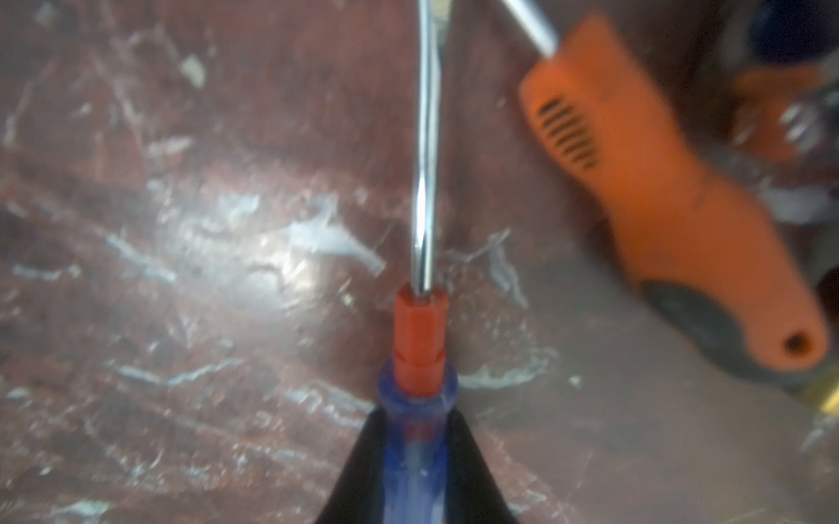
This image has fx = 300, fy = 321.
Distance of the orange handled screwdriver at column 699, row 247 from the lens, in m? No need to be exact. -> 0.05 m
